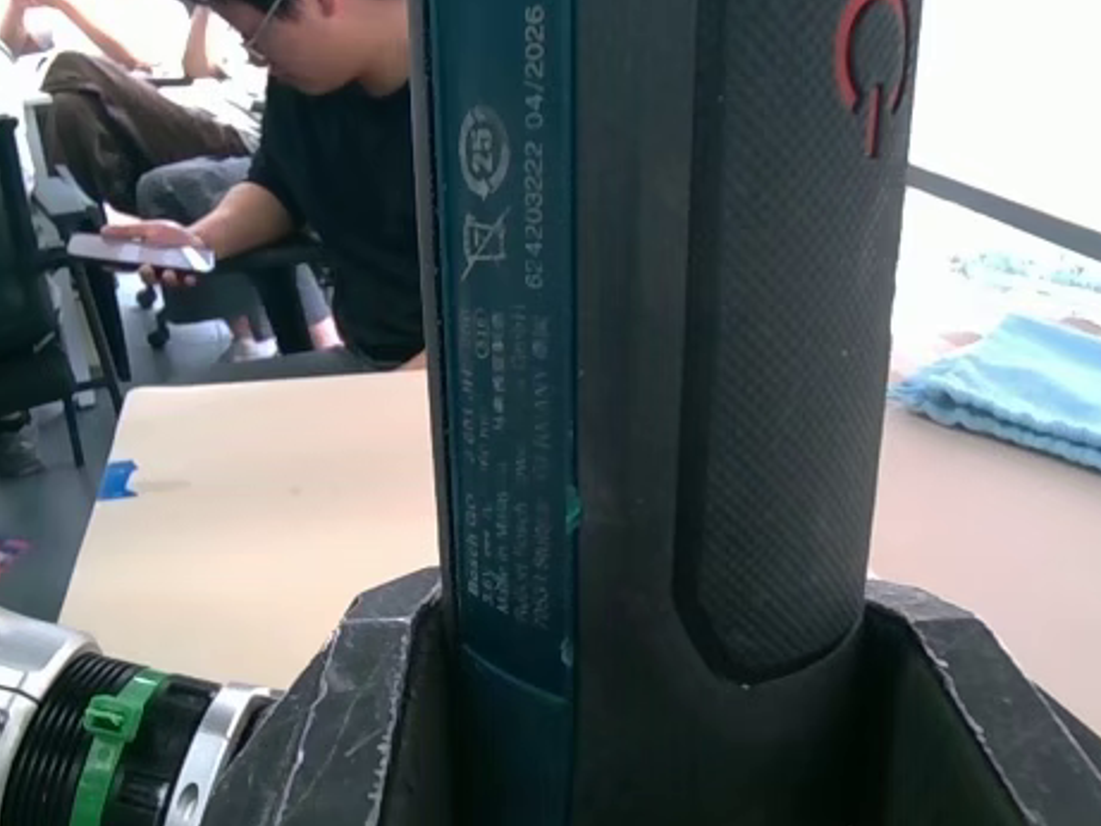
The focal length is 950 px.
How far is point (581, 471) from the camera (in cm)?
6.4
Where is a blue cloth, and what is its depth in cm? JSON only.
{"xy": [1095, 402], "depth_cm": 62.6}
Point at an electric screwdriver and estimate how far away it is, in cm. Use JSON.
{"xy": [665, 108], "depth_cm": 5.7}
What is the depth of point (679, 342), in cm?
6.1
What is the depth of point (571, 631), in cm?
6.8
